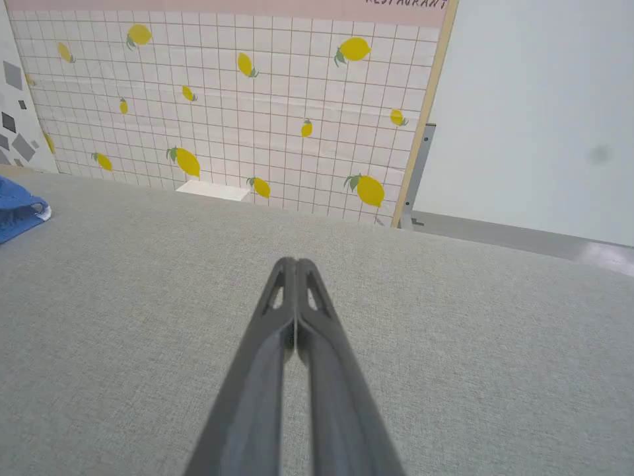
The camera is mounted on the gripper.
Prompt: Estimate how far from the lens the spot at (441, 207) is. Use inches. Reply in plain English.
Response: Measured from the camera, the spot at (441, 207) is 44.7 inches away.

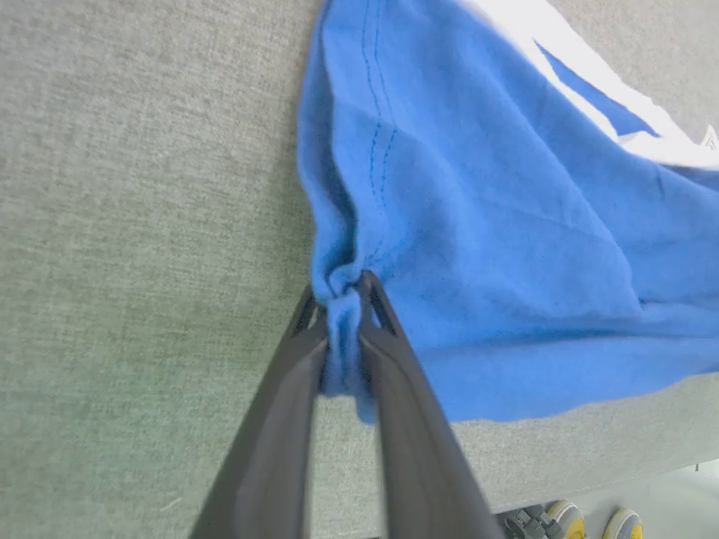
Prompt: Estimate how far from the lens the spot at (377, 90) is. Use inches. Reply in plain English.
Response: Measured from the camera, the spot at (377, 90) is 4.6 inches away.

